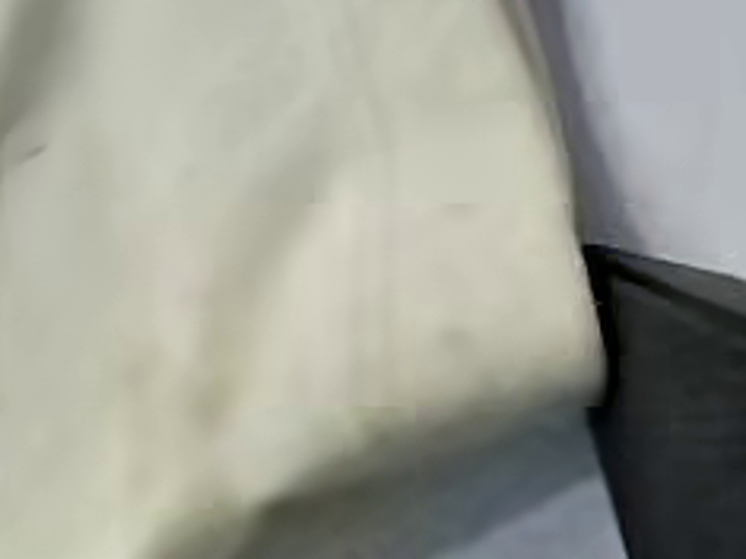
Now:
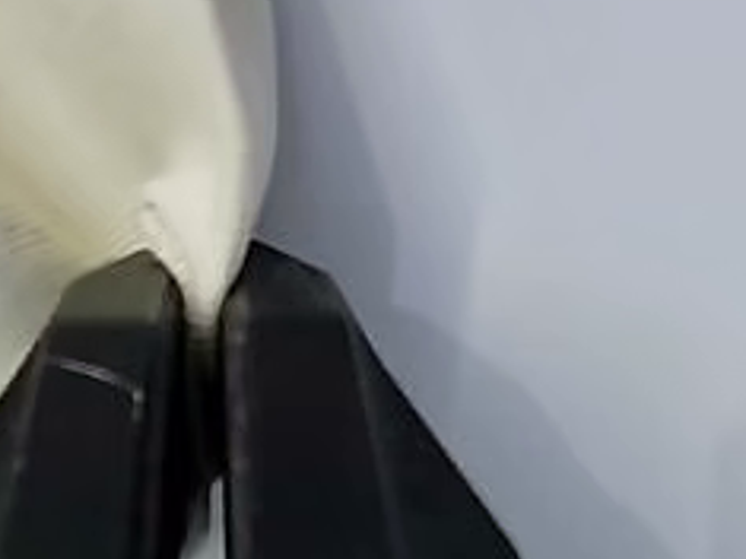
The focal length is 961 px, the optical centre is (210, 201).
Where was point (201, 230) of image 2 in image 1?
moved
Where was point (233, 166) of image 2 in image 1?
moved
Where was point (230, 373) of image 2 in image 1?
on the gripper
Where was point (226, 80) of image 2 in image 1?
moved
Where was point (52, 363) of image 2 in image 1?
on the gripper
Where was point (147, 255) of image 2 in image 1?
moved
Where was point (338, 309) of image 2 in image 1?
on the gripper
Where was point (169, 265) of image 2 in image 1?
moved
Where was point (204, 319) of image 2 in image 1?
moved
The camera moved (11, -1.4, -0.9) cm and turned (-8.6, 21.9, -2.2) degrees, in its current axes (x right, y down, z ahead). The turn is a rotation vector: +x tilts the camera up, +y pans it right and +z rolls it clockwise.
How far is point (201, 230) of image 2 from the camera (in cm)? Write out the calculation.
Match in image 1: it moved, so can't triangulate
Depth ≈ 8.6 cm
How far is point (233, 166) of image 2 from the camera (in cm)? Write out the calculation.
Match in image 1: it moved, so can't triangulate
Depth ≈ 8.8 cm
